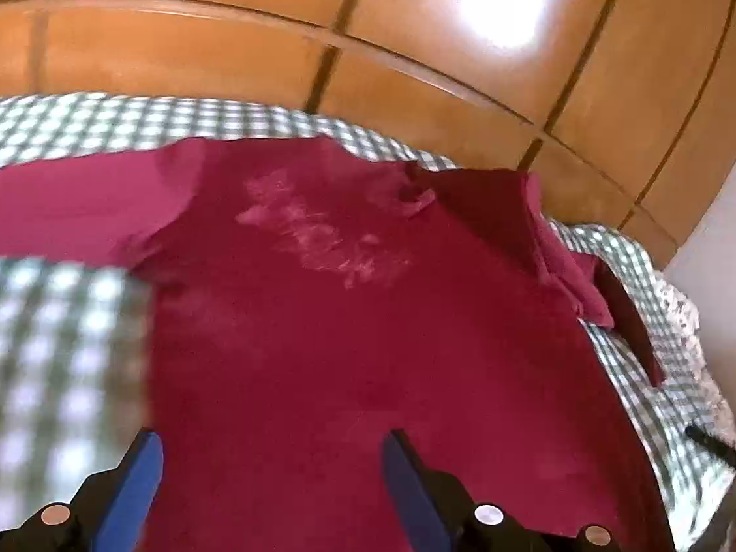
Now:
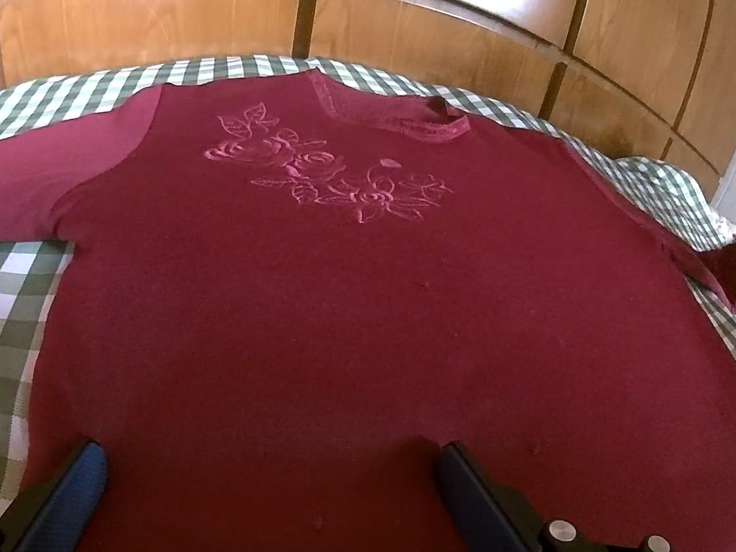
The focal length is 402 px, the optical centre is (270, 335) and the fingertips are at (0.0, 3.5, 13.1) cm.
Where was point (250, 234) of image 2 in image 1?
[268, 293]
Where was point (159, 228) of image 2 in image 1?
[209, 281]
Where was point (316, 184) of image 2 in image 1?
[318, 255]
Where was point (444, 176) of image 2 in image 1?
[410, 250]
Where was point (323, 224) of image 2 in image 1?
[321, 287]
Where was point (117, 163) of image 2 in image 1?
[170, 222]
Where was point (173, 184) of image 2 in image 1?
[217, 246]
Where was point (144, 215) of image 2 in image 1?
[198, 269]
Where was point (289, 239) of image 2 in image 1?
[292, 299]
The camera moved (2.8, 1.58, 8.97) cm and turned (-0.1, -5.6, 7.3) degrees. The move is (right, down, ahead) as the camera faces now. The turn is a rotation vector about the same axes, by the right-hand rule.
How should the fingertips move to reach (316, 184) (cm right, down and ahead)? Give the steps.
In image 1: (318, 255)
Lens distortion: too large to triangulate
Depth by eye ≈ 18.3 cm
Right of the camera ≈ 2.2 cm
Down from the camera ≈ -7.3 cm
Offset = (right, down, depth) - fingertips = (2.2, -7.3, 18.3) - (0.0, 3.5, 13.1) = (2.2, -10.8, 5.2) cm
Would the fingertips close on that exact spot? no
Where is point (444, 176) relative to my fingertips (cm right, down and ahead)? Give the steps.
In image 1: (410, 250)
Lens distortion: too large to triangulate
Depth by eye ≈ 20.3 cm
Right of the camera ≈ 10.0 cm
Down from the camera ≈ -9.2 cm
Offset = (right, down, depth) - fingertips = (10.0, -9.2, 20.3) - (0.0, 3.5, 13.1) = (10.0, -12.7, 7.2) cm
Would the fingertips close on that exact spot? no
